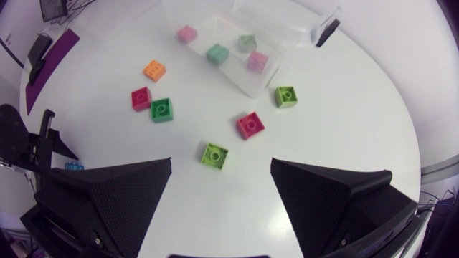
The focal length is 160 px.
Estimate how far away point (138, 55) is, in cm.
30.7
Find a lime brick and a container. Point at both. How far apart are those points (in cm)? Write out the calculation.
Lime brick: at (214, 155), depth: about 23.2 cm
Container: at (269, 72), depth: about 18.6 cm
Difference in the image plane: about 12.8 cm
Depth difference = 23.2 - 18.6 = 4.6 cm
Straight-line distance = sqrt(difference in the image plane^2 + depth difference^2) = sqrt(12.8^2 + 4.6^2) = 13.6 cm
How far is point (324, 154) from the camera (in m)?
0.25
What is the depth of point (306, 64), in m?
0.32
